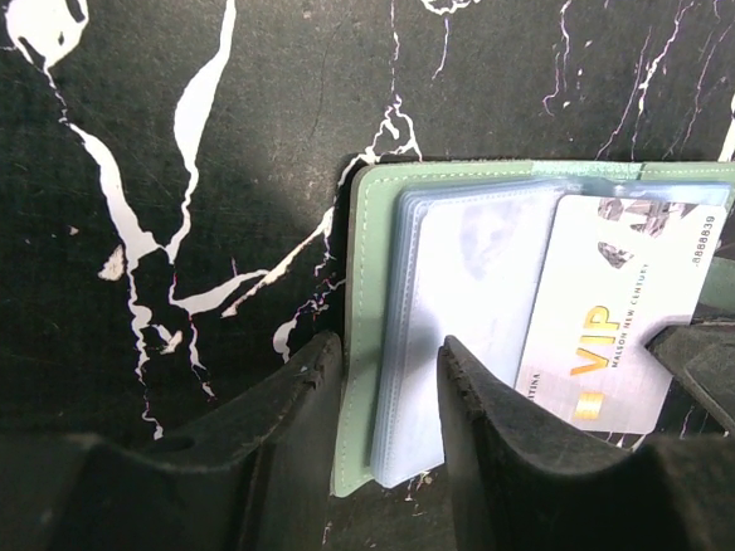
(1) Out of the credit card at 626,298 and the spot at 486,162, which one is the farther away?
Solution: The credit card at 626,298
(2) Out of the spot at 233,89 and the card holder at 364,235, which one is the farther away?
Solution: The card holder at 364,235
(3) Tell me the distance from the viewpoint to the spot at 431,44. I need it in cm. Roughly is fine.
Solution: Approx. 13cm
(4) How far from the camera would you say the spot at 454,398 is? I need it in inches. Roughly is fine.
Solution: Approx. 4in
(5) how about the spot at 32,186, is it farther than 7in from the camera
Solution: No
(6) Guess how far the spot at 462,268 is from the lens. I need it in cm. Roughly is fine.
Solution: Approx. 15cm
